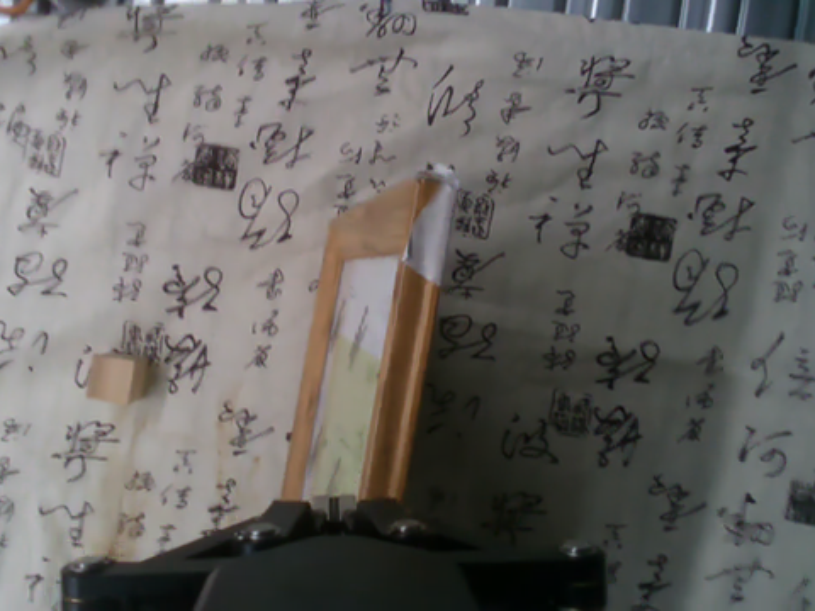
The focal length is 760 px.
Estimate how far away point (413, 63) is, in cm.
53.5
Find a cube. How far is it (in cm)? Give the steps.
Pixel: (118, 370)
Opposite edges: (88, 375), (147, 383)
Size in the image = sqrt((147 - 88)^2 + (383 - 375)^2) = 60 px
Physical size: about 3.9 cm
Depth = focal length * physical size / size in the image = 760 * 3.9 / 60 = 49.4 cm
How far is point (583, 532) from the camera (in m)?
0.535
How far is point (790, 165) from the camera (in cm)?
52.7
